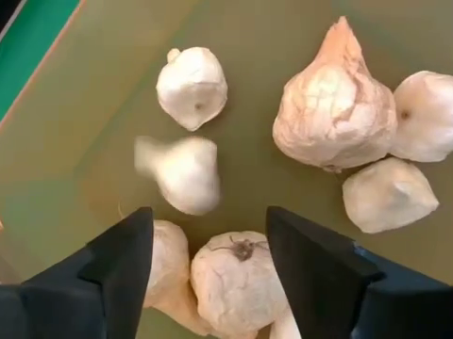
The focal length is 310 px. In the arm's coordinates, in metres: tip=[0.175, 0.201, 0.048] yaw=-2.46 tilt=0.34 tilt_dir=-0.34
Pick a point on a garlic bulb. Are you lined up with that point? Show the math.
Garlic bulb: pixel (184, 174)
Going straight down, the gripper lands at: (218, 206)
Error right in the image ≈ -0.015 m
Error up in the image ≈ 0.017 m
Image right, in the arm's axes = (cos(yaw), sin(yaw)) = (cos(-2.46), sin(-2.46)) = (-0.777, -0.630)
Image up, in the arm's axes = (-sin(yaw), cos(yaw)) = (0.630, -0.777)
Move = error right * image right + error up * image up = -0.015 * (-0.777, -0.630) + 0.017 * (0.630, -0.777) = (0.022, -0.004) m
New position = tip + move = (0.175, 0.201) + (0.022, -0.004) = (0.197, 0.197) m
Distance to move = sqrt(0.022^2 + (-0.004)^2) = 0.022 m
Lined up (within 0.02 m)? 0.022 >= 0.02, so no
